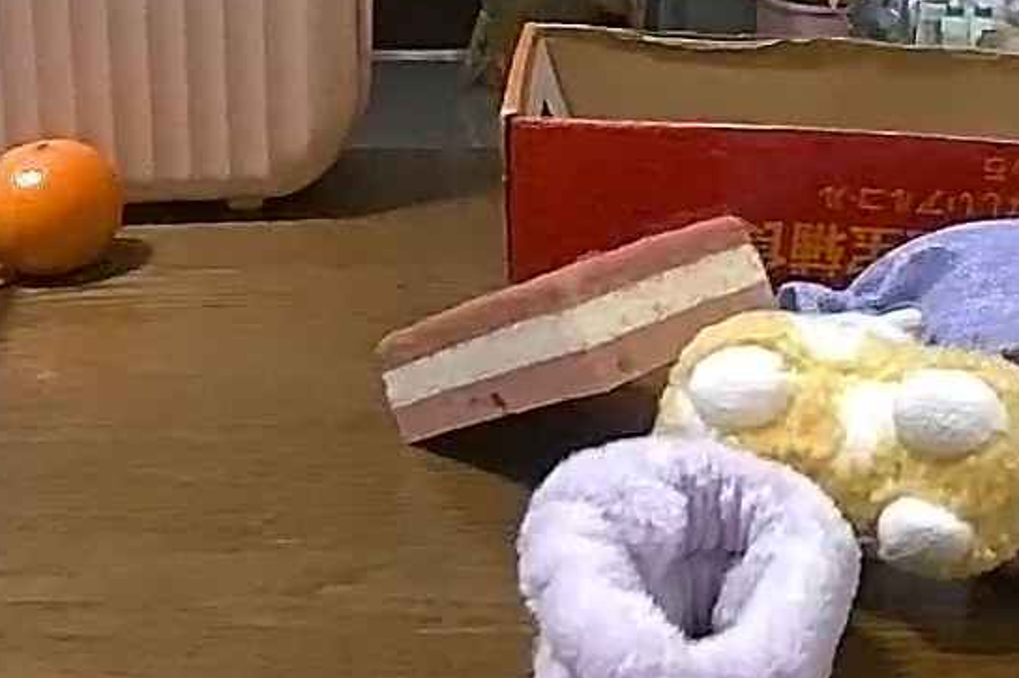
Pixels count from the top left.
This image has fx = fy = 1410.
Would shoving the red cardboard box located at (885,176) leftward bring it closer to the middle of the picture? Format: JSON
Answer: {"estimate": "yes"}
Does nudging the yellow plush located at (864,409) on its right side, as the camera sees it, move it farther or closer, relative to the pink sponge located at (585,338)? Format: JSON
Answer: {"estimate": "closer"}
